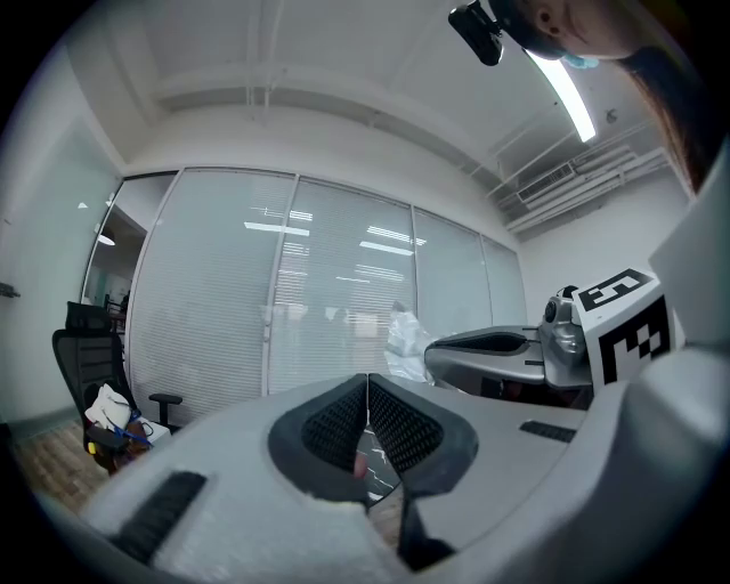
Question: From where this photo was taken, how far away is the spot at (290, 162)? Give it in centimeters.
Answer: It's about 121.8 cm away.

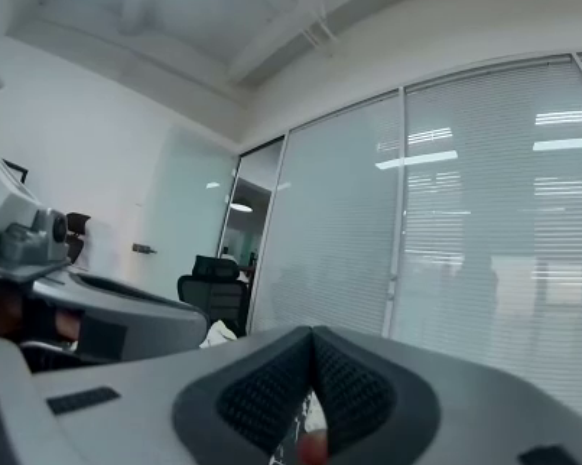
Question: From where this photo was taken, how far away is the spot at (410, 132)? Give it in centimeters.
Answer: It's about 106.7 cm away.

